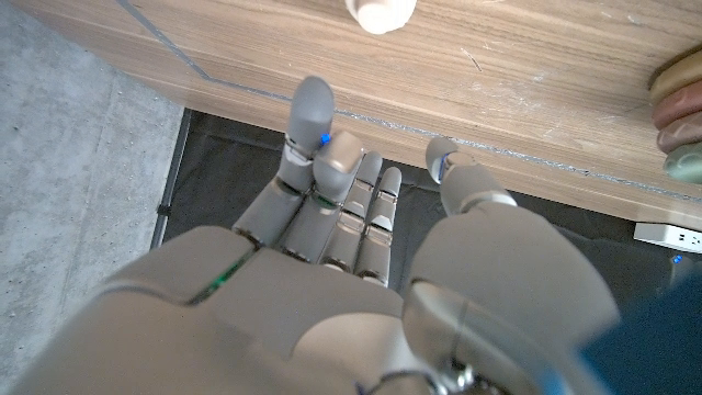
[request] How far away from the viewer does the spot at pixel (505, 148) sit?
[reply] It's roughly 398 mm from the lens.
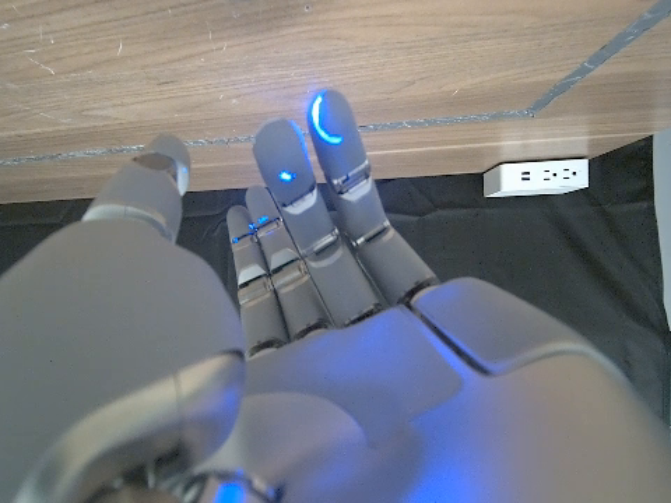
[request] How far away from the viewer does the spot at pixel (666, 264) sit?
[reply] It's roughly 554 mm from the lens.
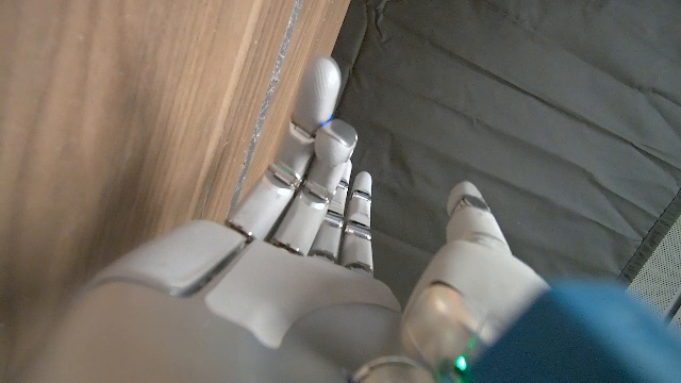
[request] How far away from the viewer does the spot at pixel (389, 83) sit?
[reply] It's roughly 498 mm from the lens.
